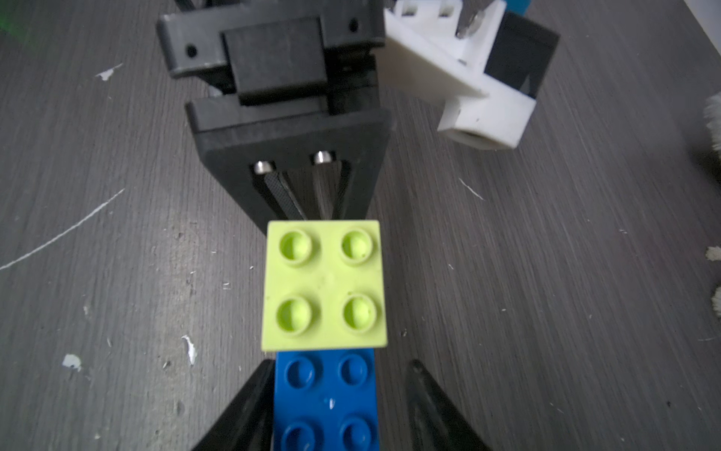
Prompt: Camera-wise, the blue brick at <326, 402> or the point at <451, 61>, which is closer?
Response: the blue brick at <326, 402>

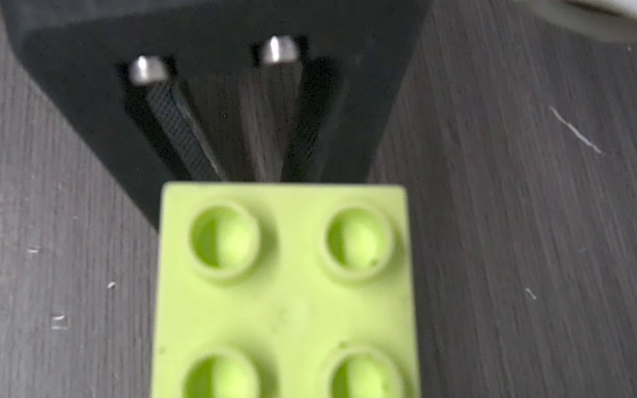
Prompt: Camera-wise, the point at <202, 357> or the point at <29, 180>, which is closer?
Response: the point at <202, 357>

